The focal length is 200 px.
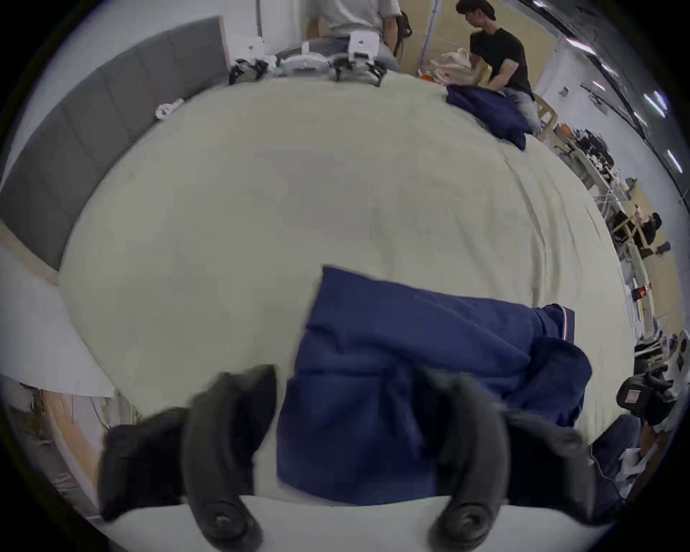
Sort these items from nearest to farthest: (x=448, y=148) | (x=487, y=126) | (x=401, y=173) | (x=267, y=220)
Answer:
1. (x=267, y=220)
2. (x=401, y=173)
3. (x=448, y=148)
4. (x=487, y=126)

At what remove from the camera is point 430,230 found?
22.0 centimetres

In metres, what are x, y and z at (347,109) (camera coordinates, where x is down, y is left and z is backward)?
(-0.356, -0.005, -0.337)

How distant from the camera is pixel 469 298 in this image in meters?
0.19

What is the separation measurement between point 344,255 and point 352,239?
2.0 cm

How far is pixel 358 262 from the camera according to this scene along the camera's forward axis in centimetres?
19.8

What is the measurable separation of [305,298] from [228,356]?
9.2 centimetres

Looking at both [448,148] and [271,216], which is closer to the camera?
[271,216]

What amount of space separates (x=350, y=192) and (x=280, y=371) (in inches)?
8.18

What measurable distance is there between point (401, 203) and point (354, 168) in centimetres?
8.4

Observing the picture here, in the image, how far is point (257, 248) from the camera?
7.79 inches

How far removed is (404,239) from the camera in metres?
0.21

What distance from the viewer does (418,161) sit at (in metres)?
0.27

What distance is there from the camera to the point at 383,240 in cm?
21.0

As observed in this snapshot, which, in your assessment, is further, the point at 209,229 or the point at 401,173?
the point at 401,173

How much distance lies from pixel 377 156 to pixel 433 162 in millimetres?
94

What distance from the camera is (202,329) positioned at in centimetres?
16.3

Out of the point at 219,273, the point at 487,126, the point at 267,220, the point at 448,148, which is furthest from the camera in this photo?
the point at 487,126

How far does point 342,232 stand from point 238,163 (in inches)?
8.18

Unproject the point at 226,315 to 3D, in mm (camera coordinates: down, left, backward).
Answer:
(36, 112, -170)

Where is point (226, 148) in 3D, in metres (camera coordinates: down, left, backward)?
(-0.223, 0.206, -0.271)

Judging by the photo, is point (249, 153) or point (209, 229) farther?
point (249, 153)

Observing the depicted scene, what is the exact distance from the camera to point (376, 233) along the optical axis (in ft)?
0.70
